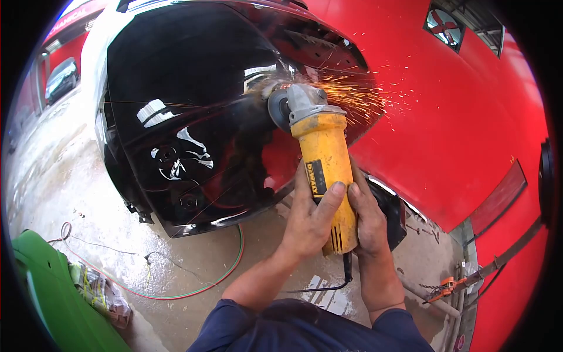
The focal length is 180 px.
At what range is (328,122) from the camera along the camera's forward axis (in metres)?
0.212

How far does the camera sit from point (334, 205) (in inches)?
8.22

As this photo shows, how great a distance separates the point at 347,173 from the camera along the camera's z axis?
0.755 feet

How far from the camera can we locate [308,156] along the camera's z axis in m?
0.239

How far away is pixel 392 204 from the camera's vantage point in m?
2.060

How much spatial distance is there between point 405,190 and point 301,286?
2.233m

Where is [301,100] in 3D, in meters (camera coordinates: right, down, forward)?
(0.032, -0.116, 0.233)

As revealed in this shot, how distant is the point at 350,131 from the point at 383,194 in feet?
6.692

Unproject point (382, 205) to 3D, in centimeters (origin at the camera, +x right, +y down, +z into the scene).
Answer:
(133.6, 28.2, 202.7)

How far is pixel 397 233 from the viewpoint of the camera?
5.947 feet

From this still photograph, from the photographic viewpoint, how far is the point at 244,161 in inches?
10.90

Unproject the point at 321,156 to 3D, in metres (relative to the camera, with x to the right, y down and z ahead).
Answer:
(0.054, -0.035, 0.224)

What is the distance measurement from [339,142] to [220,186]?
0.592 feet

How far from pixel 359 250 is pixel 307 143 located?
0.191 metres

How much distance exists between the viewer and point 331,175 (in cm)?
22.2

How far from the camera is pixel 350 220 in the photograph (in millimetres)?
231

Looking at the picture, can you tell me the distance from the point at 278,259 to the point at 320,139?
7.12 inches

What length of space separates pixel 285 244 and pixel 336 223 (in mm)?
76
